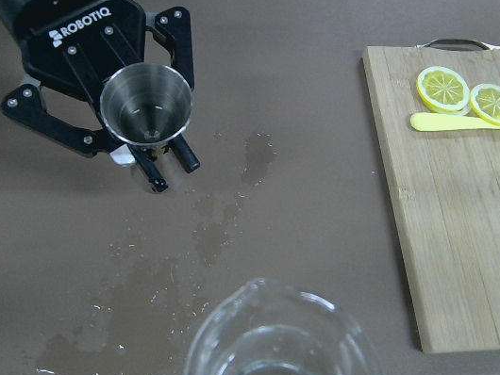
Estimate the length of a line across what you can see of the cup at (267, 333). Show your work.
Actual size ≈ 14.7 cm
Opposite edges: (197, 333), (363, 333)
Apparent size = 363 - 197 = 166 px
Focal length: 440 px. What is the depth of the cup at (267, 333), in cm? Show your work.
Distance from the camera = focal length * actual size / apparent size = 440 * 14.7 / 166 = 39.0 cm
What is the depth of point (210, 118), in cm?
47.0
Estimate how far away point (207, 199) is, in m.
0.430
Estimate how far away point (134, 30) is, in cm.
28.0
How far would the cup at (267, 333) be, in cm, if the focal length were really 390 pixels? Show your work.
Distance from the camera = focal length * actual size / apparent size = 390 * 14.7 / 166 = 34.5 cm
